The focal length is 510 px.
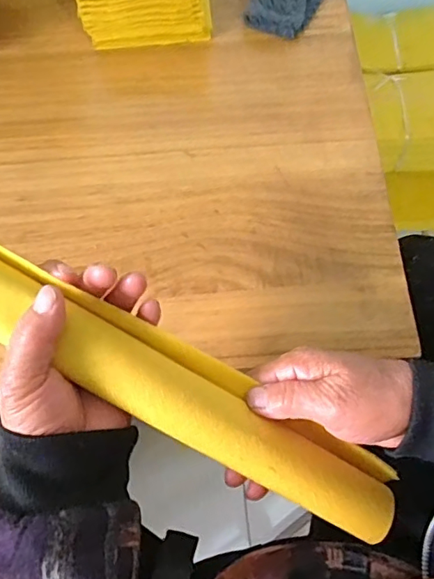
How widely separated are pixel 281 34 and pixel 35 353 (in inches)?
17.60

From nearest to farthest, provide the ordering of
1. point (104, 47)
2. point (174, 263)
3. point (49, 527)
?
1. point (49, 527)
2. point (174, 263)
3. point (104, 47)

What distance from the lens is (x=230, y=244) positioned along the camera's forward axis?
45.9 centimetres

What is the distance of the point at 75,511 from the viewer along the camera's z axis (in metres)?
0.259

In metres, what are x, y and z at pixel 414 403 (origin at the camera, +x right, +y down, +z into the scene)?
(0.110, 0.064, 0.286)

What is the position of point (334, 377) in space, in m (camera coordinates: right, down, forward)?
(0.067, 0.051, 0.293)

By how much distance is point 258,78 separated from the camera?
53.5 cm

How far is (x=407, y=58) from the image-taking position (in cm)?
86.2

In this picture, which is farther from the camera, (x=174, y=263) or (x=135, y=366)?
(x=174, y=263)

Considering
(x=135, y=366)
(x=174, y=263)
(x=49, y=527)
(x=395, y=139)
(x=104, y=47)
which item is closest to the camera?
(x=49, y=527)

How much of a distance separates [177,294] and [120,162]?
5.97 inches

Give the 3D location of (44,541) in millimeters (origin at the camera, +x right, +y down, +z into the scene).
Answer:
(-83, 121, 248)

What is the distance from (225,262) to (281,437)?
0.612ft

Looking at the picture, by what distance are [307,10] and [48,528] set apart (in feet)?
1.783

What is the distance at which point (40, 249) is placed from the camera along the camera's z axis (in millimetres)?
466

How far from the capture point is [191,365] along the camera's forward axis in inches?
11.88

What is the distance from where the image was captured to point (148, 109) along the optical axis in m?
0.520

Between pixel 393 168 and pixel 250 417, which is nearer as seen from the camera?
pixel 250 417

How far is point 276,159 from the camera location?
19.31 inches

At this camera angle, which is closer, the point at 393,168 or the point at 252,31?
the point at 252,31

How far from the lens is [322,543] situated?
33.0cm

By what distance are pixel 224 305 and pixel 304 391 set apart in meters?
0.156

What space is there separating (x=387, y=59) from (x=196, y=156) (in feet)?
1.590
